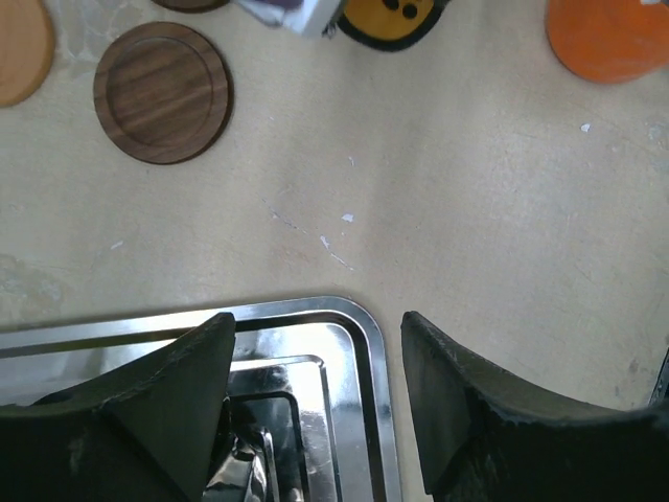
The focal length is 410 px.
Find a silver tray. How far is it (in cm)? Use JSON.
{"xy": [309, 371], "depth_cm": 27.5}
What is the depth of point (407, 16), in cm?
25.7
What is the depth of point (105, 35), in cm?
26.4
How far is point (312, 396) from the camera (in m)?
0.276
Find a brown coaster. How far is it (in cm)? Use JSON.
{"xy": [163, 83], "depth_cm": 25.9}
